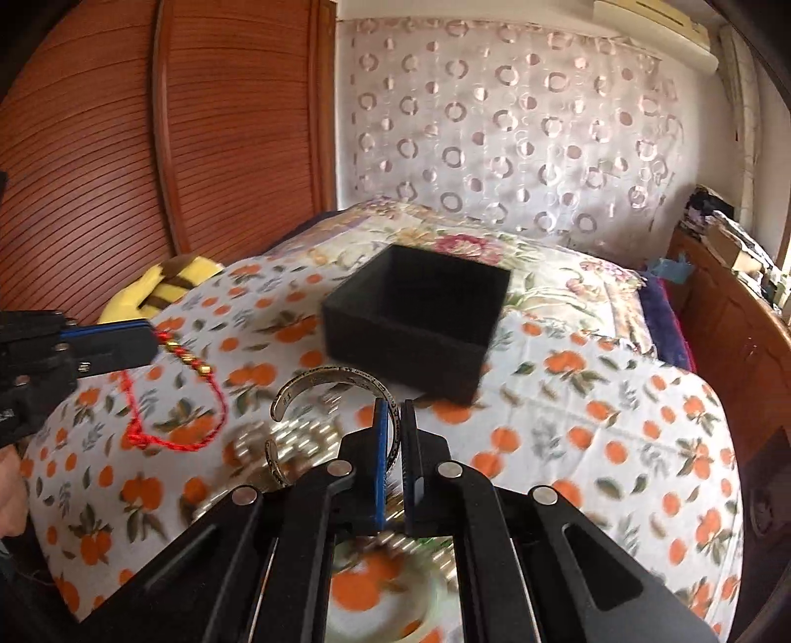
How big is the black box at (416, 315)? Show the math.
Actual size: about 13.5 cm
Endpoints: (334, 290), (491, 339)
Size in pixels = sqrt((491 - 334)^2 + (339 - 290)^2) = 164 px
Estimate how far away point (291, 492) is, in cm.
6.6
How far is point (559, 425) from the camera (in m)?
0.198
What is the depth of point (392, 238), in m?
1.130
